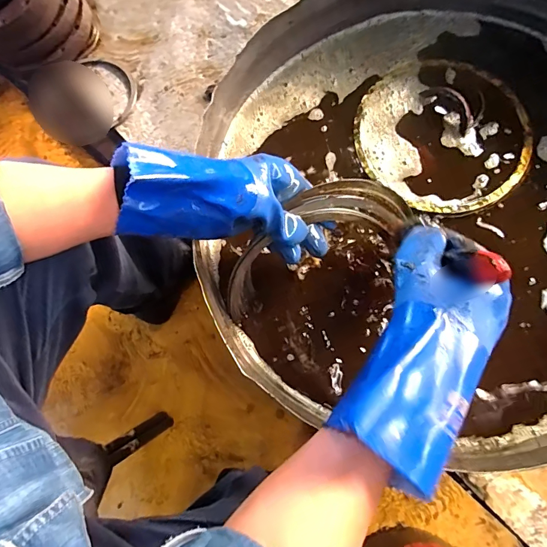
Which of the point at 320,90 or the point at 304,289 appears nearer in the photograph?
the point at 304,289

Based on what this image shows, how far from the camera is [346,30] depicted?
533mm

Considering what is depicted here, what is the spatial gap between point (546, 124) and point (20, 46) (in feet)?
3.138

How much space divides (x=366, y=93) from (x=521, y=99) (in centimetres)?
20.0

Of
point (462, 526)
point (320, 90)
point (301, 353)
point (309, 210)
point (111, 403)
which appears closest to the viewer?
point (309, 210)

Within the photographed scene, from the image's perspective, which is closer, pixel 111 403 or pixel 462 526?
pixel 462 526

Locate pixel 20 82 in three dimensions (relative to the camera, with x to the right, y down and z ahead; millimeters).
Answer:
(-579, -437, 853)

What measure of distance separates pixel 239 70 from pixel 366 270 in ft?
0.927

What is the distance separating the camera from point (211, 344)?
0.759m

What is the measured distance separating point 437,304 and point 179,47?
844 mm

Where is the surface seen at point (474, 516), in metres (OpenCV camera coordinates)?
(0.334, 0.403, 0.666)

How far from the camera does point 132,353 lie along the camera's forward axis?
77.1 centimetres

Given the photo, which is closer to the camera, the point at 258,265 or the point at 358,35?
the point at 258,265

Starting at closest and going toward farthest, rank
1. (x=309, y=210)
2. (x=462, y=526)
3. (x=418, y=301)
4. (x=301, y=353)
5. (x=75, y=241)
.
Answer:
(x=418, y=301) → (x=75, y=241) → (x=309, y=210) → (x=301, y=353) → (x=462, y=526)

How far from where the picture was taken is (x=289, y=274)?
473 millimetres

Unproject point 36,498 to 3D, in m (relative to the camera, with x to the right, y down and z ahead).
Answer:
(-0.151, 0.143, 0.244)

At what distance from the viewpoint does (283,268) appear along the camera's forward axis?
47.4 centimetres

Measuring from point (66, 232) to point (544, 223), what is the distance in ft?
1.702

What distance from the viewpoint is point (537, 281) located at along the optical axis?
0.459 m

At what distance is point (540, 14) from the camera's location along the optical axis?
19.29 inches

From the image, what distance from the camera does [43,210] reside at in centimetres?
30.5

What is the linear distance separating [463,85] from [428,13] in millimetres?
116

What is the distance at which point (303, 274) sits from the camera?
473 millimetres
